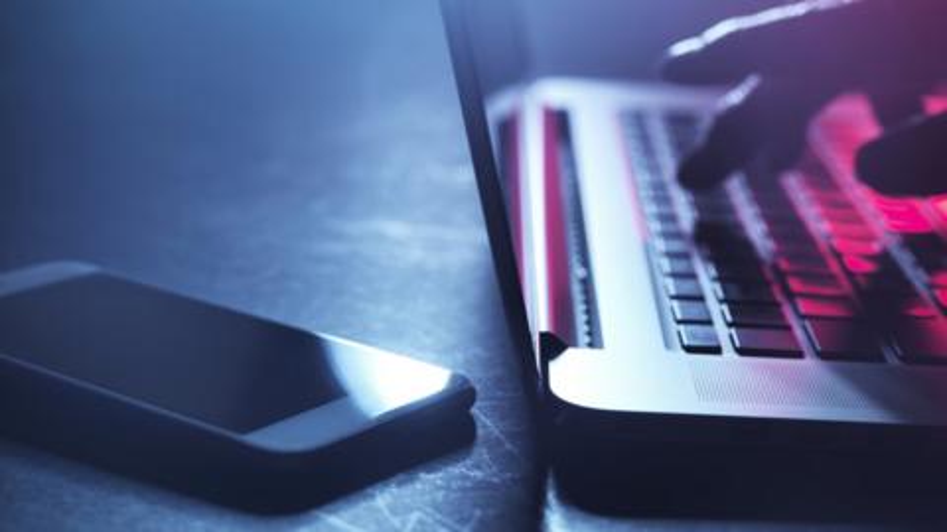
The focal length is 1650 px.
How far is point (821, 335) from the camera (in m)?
0.35
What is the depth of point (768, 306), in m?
0.37
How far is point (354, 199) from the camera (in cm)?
48.3
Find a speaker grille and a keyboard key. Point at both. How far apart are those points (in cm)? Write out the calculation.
Speaker grille: at (776, 387), depth ≈ 33.4 cm
Keyboard key: at (843, 339), depth ≈ 35.4 cm
Difference in the image plane ≈ 2.0 cm
Depth difference = 35.4 - 33.4 = 2.0 cm
Total distance = √(difference in the image plane² + depth difference²) = √(2.0² + 2.0²) = 2.8 cm
